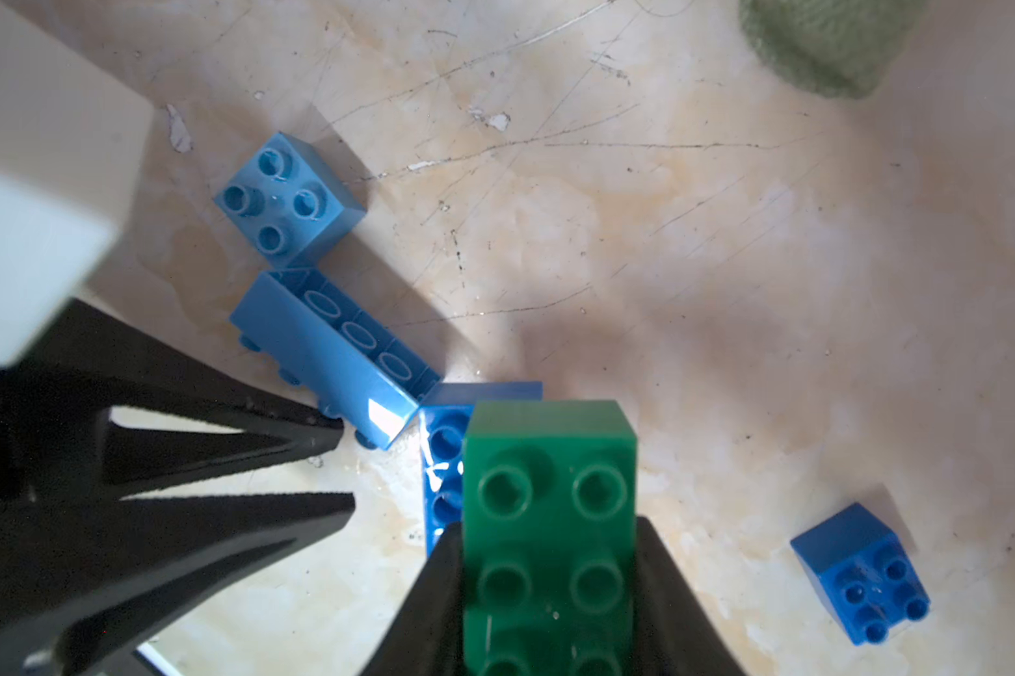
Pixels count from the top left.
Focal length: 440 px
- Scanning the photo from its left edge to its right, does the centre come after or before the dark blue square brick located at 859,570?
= before
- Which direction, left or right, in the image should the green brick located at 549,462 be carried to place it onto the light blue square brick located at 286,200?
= left
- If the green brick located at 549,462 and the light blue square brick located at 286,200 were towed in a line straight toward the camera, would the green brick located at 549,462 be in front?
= yes
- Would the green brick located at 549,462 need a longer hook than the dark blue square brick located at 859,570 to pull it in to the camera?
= no
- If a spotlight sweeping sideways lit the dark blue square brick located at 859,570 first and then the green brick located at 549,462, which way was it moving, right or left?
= left
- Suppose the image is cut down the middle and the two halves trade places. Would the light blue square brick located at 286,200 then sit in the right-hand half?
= yes
